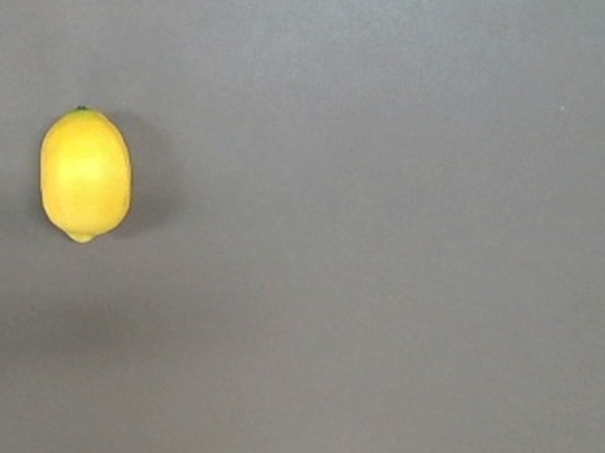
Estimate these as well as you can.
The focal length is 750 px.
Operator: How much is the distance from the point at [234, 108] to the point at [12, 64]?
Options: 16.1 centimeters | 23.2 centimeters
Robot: 16.1 centimeters
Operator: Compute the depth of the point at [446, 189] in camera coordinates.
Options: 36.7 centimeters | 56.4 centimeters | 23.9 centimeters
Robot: 56.4 centimeters
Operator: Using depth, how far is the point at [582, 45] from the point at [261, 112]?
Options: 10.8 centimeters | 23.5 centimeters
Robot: 23.5 centimeters
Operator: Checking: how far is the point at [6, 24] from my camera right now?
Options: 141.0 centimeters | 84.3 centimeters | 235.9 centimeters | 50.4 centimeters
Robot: 50.4 centimeters
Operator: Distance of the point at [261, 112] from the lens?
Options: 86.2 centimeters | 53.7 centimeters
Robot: 53.7 centimeters
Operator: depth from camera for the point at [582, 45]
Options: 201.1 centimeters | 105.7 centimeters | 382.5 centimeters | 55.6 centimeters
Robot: 55.6 centimeters
